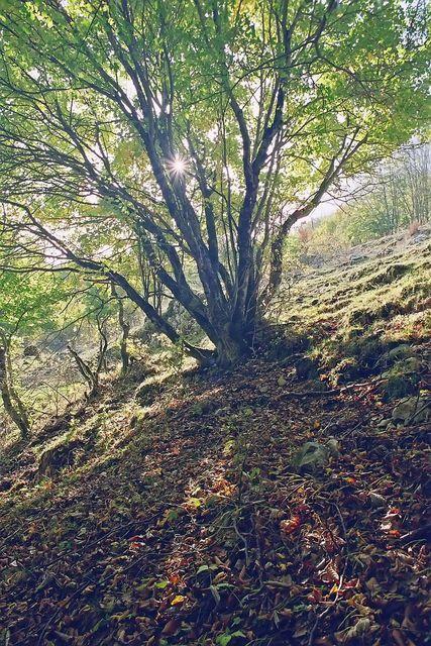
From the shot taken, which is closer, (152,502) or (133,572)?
(133,572)

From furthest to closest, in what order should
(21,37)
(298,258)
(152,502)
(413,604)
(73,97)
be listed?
1. (298,258)
2. (73,97)
3. (21,37)
4. (152,502)
5. (413,604)

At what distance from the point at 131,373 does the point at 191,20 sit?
8770mm

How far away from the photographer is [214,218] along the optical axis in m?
8.86

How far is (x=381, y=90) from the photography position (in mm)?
6250

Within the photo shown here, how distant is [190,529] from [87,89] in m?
7.87

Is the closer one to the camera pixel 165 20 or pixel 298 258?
pixel 165 20

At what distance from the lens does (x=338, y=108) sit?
25.6 feet

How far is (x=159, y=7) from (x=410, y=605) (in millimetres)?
6901

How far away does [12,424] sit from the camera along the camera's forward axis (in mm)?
13234

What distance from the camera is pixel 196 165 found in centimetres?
827

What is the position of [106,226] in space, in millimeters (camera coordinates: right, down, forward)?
(-2362, -2089, 8156)

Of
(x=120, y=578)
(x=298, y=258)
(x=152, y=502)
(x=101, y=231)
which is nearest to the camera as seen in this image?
(x=120, y=578)

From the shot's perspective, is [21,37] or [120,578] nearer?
[120,578]

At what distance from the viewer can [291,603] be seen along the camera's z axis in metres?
2.56

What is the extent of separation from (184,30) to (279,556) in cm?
689

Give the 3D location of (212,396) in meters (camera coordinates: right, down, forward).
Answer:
(-0.06, 1.37, 7.07)

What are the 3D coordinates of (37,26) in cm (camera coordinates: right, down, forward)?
(-241, -401, 510)

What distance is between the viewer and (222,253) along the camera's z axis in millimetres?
12188

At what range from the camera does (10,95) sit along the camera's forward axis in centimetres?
632

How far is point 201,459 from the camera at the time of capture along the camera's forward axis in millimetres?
5004

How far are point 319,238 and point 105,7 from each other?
20.8 meters

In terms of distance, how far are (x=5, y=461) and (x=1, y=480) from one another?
1.28 meters
